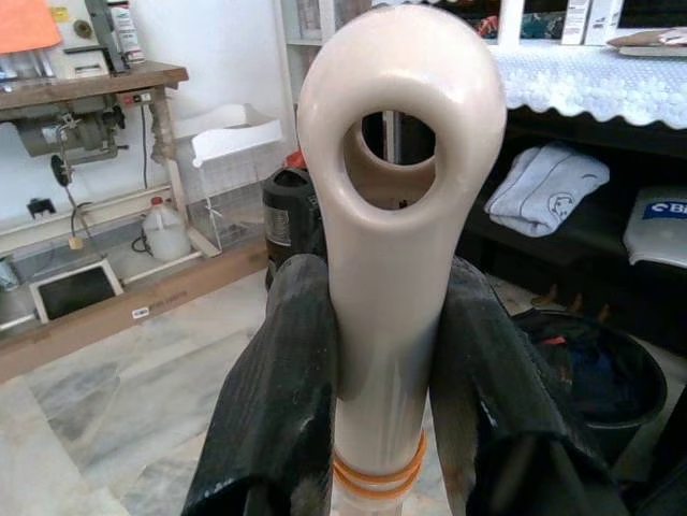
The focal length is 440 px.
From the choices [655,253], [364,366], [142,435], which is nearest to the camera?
[364,366]

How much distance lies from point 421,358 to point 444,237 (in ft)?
0.087

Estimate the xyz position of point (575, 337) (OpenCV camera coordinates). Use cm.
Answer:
(43.9, 15.2, 83.4)

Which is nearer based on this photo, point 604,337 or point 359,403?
point 359,403

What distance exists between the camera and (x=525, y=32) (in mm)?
972

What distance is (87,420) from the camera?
3.445ft

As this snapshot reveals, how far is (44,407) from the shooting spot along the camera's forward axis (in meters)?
1.092

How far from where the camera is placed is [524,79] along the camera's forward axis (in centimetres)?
83.7

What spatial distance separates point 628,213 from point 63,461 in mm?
1275

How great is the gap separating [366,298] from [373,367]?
16 mm

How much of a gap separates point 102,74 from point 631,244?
1.373 meters

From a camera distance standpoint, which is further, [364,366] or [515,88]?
[515,88]

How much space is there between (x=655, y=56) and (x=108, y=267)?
152.5 cm

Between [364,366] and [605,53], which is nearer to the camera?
[364,366]

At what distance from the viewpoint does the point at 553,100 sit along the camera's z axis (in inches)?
31.91

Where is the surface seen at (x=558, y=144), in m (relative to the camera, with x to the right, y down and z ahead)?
(0.434, -0.229, 0.891)

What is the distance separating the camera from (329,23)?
5.390ft

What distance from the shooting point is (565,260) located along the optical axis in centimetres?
84.4

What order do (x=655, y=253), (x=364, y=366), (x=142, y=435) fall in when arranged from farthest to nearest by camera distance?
(x=142, y=435), (x=655, y=253), (x=364, y=366)

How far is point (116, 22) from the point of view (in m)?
1.308

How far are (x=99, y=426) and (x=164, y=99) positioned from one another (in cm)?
98.2

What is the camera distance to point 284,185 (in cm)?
127.8

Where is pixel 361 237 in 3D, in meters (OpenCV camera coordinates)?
(0.002, -0.003, 0.065)
